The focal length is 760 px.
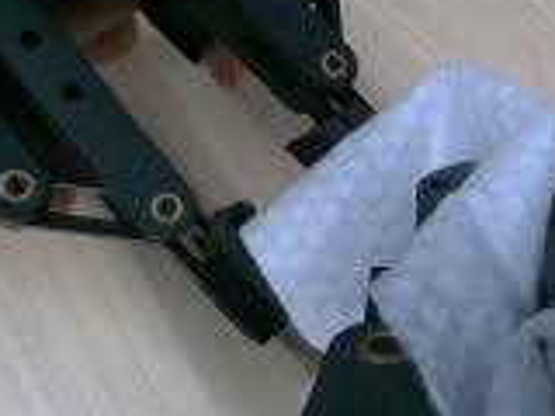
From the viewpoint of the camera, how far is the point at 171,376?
184 millimetres

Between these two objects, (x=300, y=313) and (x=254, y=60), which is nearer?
(x=300, y=313)

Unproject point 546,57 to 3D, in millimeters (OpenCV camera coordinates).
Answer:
(84, -47, 224)

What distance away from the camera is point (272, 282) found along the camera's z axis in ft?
0.360

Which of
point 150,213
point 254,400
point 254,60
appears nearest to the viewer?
point 150,213

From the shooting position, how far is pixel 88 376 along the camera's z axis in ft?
0.615

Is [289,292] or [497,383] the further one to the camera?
[289,292]

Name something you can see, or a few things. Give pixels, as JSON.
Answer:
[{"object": "white wipe", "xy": [452, 223]}]

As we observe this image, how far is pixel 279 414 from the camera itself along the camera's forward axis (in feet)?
0.576

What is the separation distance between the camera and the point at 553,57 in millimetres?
224

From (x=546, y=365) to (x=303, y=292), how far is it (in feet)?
0.156

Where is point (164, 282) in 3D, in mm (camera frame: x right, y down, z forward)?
(-27, 18, 198)

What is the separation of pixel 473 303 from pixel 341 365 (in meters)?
0.015

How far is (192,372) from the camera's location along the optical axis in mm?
184

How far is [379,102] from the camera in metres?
0.222

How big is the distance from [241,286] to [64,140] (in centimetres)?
3.8

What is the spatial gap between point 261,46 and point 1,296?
3.81 inches

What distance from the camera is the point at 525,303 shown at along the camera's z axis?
0.078m
